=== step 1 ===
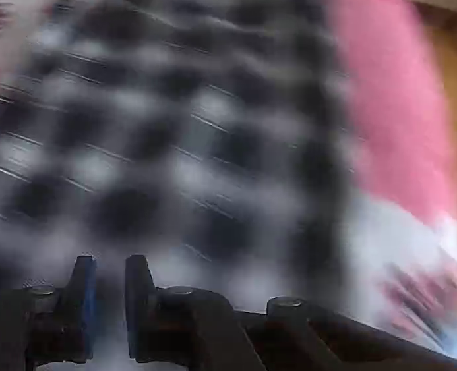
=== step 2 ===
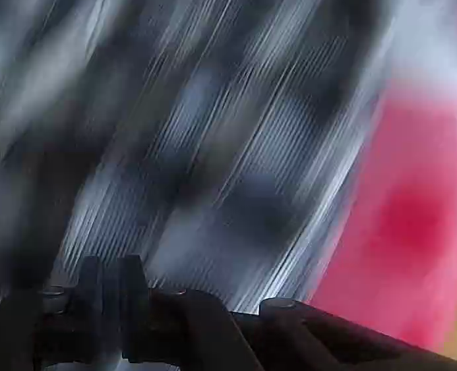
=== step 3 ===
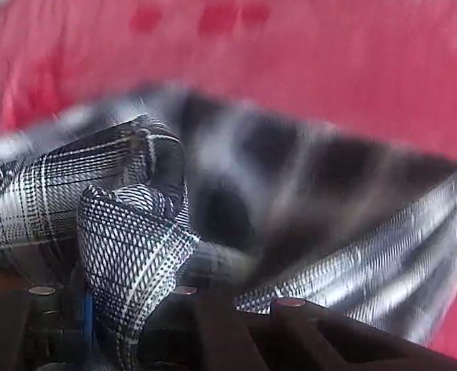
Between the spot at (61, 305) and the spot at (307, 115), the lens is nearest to the spot at (61, 305).
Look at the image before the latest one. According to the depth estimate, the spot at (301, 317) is 9.4 centimeters from the camera.
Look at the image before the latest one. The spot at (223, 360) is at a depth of 7.7 centimeters.
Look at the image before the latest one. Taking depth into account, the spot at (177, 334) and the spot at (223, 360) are 2.2 centimeters apart.
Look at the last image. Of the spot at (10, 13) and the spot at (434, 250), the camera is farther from the spot at (10, 13).
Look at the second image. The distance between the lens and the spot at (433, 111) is 24.1 centimeters.
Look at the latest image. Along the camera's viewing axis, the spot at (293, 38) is 38.6 centimeters out.
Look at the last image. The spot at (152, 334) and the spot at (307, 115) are 26.7 centimeters apart.
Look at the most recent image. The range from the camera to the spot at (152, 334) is 9.5 centimeters.
